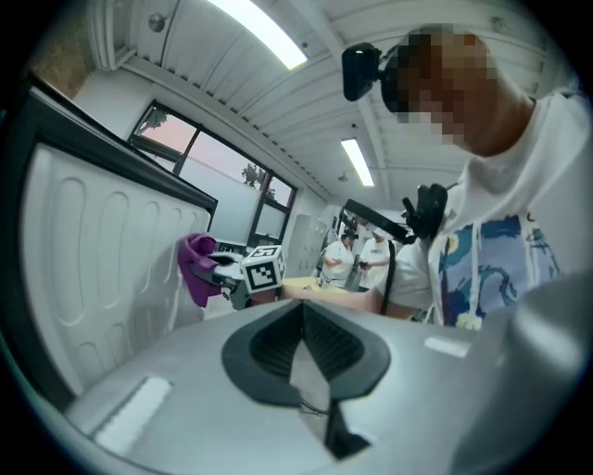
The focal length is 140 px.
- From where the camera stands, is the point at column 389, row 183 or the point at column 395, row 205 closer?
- the point at column 389, row 183
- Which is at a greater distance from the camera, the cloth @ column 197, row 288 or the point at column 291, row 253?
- the point at column 291, row 253
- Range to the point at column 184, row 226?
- approximately 0.22 m
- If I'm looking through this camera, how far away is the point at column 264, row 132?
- approximately 1.96 m
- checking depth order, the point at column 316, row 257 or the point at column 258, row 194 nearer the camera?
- the point at column 258, row 194
